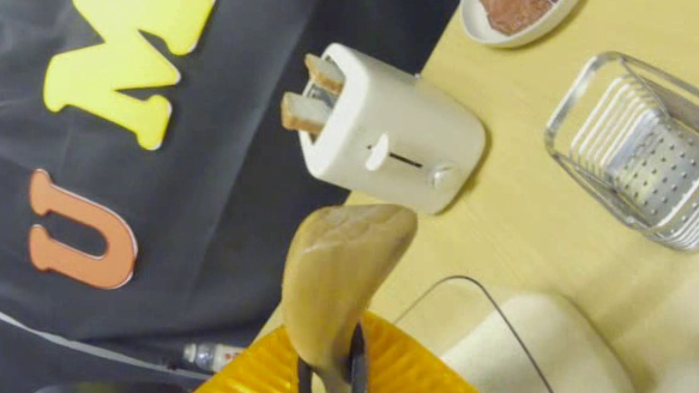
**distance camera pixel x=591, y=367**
Approx. 7.7 inches

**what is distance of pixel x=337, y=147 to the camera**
Approx. 14.0 inches

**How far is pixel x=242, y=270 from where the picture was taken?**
Approx. 32.6 inches

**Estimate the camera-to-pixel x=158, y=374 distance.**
Approx. 35.3 inches

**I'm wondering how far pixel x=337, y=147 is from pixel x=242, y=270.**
Approx. 22.7 inches

